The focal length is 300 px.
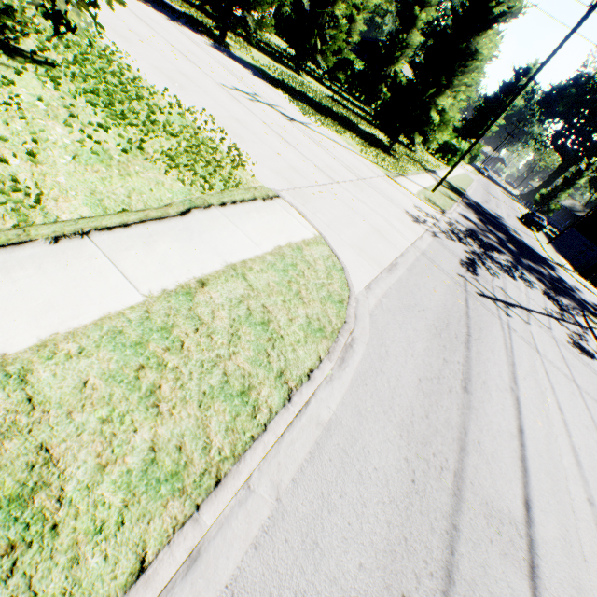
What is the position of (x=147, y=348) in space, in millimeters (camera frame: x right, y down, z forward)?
(-1515, 502, 3002)

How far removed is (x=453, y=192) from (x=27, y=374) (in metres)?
26.1

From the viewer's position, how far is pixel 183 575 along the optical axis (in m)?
2.15

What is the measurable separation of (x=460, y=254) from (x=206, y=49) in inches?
570

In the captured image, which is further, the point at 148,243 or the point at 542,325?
the point at 542,325

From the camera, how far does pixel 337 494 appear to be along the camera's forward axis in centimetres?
309

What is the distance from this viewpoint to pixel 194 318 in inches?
138

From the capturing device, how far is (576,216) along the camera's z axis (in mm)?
70375

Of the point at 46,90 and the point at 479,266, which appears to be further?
the point at 479,266

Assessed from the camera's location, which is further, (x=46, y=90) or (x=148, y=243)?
(x=46, y=90)

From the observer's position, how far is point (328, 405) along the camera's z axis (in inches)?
150

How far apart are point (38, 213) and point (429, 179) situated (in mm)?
22518

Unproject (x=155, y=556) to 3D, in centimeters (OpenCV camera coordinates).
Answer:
(-99, 178, 206)

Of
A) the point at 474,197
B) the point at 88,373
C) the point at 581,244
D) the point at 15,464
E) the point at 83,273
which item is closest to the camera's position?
the point at 15,464

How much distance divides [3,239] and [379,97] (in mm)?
41689

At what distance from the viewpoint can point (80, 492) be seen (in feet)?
6.84

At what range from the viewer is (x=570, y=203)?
70.5 meters

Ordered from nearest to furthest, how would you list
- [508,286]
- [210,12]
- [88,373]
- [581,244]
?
1. [88,373]
2. [508,286]
3. [210,12]
4. [581,244]

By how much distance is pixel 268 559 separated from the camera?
8.05 ft

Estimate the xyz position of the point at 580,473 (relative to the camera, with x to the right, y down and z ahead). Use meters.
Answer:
(5.31, 3.29, 5.61)

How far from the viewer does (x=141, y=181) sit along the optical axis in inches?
193

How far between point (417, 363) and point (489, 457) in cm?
170

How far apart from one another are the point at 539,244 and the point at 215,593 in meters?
37.5
